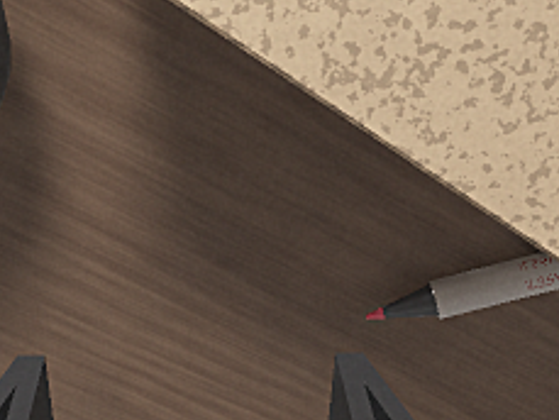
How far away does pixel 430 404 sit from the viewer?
0.772 feet

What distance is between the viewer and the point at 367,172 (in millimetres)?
193

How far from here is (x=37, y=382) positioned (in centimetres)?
12.7

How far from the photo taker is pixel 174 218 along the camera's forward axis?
0.637ft

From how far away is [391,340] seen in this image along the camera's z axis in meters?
0.221

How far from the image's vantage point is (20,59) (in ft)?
0.554

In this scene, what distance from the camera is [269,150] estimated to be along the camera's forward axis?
187 millimetres

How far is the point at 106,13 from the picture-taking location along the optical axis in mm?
166

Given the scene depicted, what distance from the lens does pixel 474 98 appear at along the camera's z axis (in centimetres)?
10.2
